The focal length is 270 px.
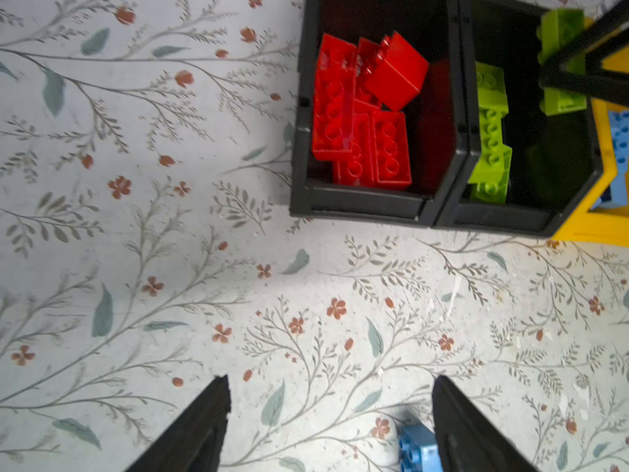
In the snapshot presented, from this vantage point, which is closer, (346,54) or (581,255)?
(346,54)

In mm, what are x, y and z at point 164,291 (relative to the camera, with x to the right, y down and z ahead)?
(-114, 40, 214)

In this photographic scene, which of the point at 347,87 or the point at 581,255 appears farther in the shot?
the point at 581,255

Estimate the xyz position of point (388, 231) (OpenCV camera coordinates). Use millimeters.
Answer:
(70, -4, 249)

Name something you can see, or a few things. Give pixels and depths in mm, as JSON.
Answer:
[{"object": "blue lego", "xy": [419, 452], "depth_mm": 188}]

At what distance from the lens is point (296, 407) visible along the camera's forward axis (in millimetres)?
211

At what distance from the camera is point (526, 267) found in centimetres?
26.2

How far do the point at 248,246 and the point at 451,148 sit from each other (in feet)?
0.561

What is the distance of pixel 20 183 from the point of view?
214mm

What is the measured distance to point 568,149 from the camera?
21.9 centimetres

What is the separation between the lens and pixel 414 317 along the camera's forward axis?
0.237 m

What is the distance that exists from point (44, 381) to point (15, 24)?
265mm

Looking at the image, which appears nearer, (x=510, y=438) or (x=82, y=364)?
(x=82, y=364)

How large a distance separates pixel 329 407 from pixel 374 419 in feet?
0.128

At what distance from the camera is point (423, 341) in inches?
9.24

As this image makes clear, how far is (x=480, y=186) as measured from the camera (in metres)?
0.255

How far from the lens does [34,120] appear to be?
22.4cm

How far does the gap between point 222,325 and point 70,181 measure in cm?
15.7
